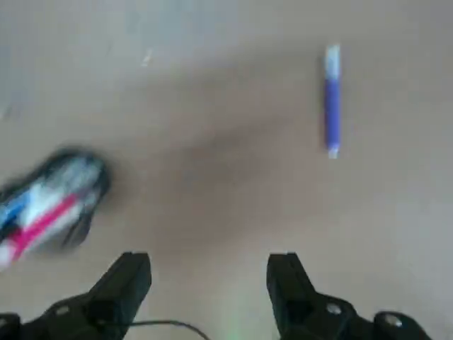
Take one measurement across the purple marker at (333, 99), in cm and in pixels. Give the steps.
Real span ≈ 15.0 cm
Edges: (333, 44), (333, 158)
Span in the image = 158 - 44 = 114 px
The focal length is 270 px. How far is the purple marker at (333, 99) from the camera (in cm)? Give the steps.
Distance from the camera = focal length × real span / span in the image = 270 × 15.0 / 114 = 35.5 cm
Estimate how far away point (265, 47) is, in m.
0.319
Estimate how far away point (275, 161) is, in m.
0.386
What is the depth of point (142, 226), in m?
0.409
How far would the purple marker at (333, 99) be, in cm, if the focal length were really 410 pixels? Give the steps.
Distance from the camera = focal length × real span / span in the image = 410 × 15.0 / 114 = 53.9 cm
